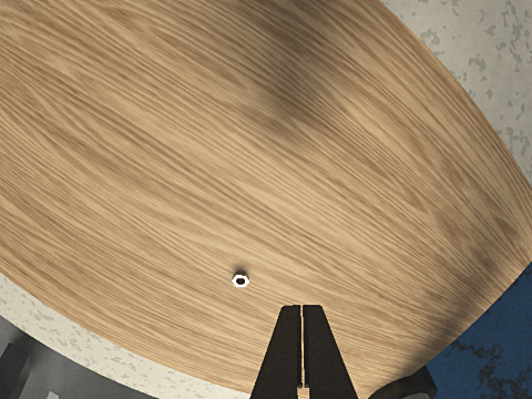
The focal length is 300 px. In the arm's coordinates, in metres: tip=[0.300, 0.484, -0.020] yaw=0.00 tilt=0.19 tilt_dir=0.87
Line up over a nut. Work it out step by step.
Nut: at (238, 282)
Where the gripper would land: (287, 231)
Offset right in the image ≈ -0.033 m
Offset up in the image ≈ -0.035 m
Image right, in the arm's axes = (cos(yaw), sin(yaw)) = (cos(0.00), sin(0.00)) = (1.000, 0.000)
Image up, in the arm's axes = (-sin(yaw), cos(yaw)) = (0.000, 1.000)
Move = offset right · image right + offset up · image up = -0.033 · (1.000, 0.000) + (-0.035) · (0.000, 1.000) = (-0.033, -0.035) m
New position = tip + move = (0.300, 0.484) + (-0.033, -0.035) = (0.267, 0.449) m
Length of the move = √((-0.033)² + (-0.035)²) = 0.048 m
Lined up before moving (within 0.02 m)? 0.048 ≥ 0.02, so no
